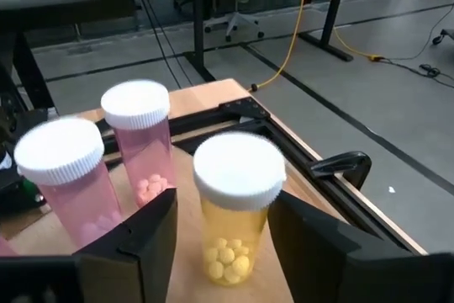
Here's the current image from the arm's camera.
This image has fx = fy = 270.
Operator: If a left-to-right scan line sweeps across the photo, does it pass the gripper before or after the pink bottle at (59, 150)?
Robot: after
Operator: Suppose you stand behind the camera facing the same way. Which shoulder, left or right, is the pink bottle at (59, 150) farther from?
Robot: right
